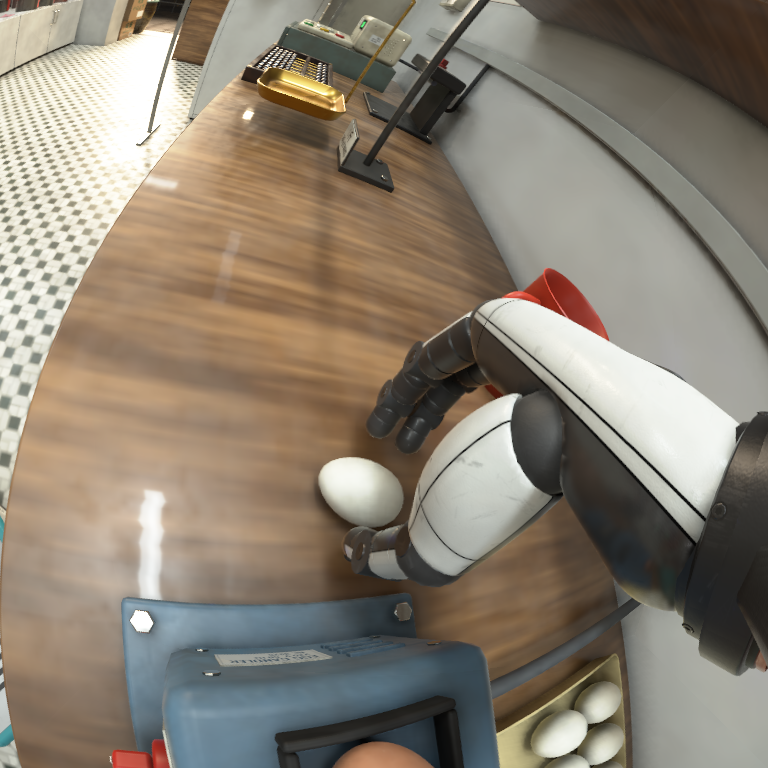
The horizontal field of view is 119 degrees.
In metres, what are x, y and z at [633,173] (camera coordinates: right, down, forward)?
(0.387, -0.327, 0.419)

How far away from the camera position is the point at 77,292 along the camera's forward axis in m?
0.218

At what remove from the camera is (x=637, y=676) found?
0.945 ft

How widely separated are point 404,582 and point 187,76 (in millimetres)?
3961

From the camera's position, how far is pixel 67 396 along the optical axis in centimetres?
18.4

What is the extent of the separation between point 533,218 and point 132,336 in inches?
25.87

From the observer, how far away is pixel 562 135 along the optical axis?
1.795ft

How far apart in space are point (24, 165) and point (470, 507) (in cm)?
238.5

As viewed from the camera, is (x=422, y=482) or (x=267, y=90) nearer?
(x=422, y=482)

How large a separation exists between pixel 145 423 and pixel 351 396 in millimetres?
166

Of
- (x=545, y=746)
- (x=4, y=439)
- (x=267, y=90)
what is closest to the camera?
(x=545, y=746)

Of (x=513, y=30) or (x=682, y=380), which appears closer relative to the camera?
(x=682, y=380)

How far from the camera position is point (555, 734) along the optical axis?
185 mm

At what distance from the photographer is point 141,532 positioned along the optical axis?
0.176 m

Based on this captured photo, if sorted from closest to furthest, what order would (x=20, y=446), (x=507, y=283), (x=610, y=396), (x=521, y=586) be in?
(x=610, y=396) < (x=20, y=446) < (x=521, y=586) < (x=507, y=283)

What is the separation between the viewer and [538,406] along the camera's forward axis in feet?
0.324

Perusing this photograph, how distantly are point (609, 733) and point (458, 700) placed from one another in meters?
0.302

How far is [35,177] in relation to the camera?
1.033 m

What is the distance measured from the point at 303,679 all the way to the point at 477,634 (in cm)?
20.6

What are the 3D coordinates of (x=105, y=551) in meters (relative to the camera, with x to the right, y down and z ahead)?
(-0.162, 0.097, 0.157)

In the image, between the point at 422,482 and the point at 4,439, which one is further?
the point at 4,439

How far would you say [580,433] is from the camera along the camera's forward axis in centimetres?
8.3

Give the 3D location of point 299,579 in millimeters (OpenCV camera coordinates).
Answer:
(-54, 126, 212)
